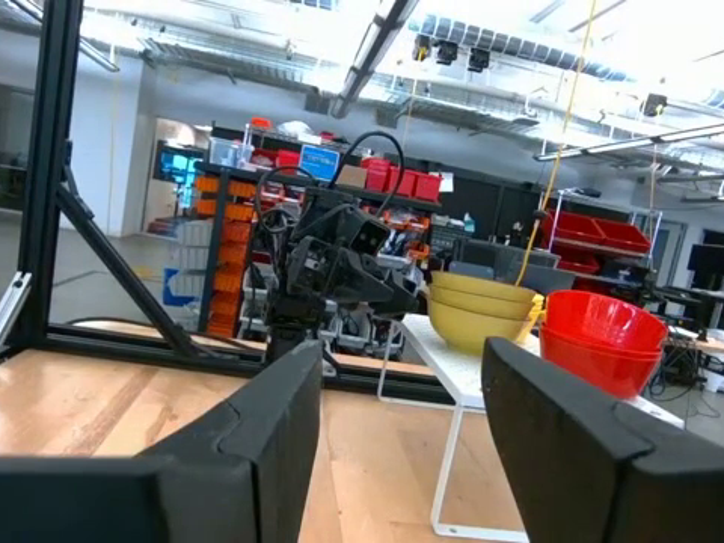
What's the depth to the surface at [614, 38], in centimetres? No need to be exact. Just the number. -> 443
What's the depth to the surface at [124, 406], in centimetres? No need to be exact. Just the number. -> 57
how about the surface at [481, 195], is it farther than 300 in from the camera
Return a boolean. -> False
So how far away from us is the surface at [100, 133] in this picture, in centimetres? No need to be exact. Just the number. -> 516
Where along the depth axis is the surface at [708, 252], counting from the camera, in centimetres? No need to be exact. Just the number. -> 524
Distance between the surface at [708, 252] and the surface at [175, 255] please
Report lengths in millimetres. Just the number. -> 5350
